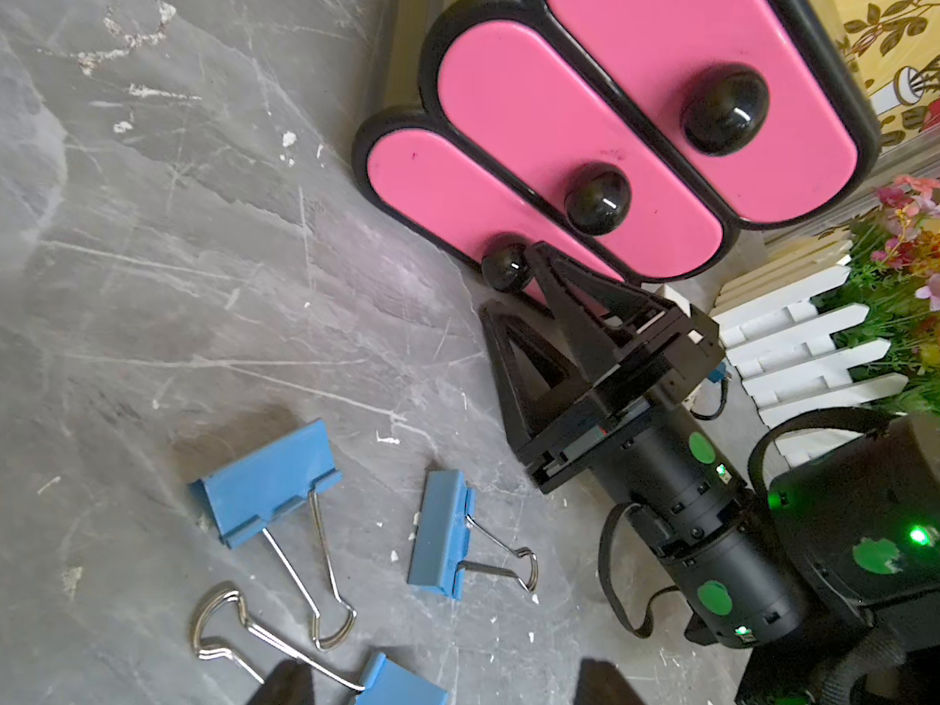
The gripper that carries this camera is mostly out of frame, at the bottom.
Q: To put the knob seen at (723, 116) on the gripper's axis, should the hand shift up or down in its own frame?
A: Up.
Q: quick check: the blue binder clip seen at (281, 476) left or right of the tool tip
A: Left.
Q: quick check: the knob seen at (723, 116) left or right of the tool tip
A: Right.
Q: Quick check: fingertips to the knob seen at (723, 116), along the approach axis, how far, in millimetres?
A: 153 mm.
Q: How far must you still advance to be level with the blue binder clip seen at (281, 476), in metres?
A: 0.098 m.
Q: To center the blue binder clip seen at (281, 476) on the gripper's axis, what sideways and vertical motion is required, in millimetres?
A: Left by 58 mm; down by 24 mm.
